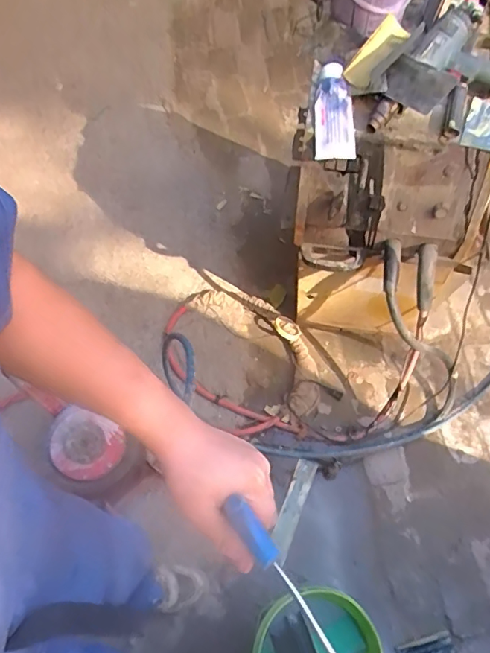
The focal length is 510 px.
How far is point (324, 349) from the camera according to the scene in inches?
62.31

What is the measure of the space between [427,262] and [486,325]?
57.9 centimetres

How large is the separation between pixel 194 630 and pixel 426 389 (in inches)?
35.79

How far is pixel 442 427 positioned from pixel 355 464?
0.275 metres

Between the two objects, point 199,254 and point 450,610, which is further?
point 199,254

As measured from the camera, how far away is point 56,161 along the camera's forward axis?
194.7 cm

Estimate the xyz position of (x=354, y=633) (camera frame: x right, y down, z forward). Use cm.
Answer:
(24.4, 68.1, 108.7)

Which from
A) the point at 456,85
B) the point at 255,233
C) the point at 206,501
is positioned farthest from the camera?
the point at 255,233

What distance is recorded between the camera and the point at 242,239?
5.805 ft

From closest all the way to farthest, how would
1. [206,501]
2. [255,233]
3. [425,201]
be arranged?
[206,501] < [425,201] < [255,233]

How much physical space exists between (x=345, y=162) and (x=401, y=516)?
3.005 feet

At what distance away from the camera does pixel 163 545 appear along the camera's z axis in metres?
1.287

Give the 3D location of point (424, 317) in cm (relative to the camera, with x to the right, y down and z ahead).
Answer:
(42.3, -2.0, 118.4)

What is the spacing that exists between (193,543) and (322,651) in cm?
41.6

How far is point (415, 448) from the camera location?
55.15 inches

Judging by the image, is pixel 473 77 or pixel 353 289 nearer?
pixel 473 77

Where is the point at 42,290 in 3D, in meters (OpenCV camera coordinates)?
(-0.182, -0.032, 0.470)

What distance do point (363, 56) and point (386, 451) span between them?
3.201ft

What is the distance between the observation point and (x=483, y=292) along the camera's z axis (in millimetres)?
1617

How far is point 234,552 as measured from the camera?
1.353 ft

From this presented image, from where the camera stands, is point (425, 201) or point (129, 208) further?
point (129, 208)

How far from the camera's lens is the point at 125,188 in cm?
186.5

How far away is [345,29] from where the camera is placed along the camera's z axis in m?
1.021
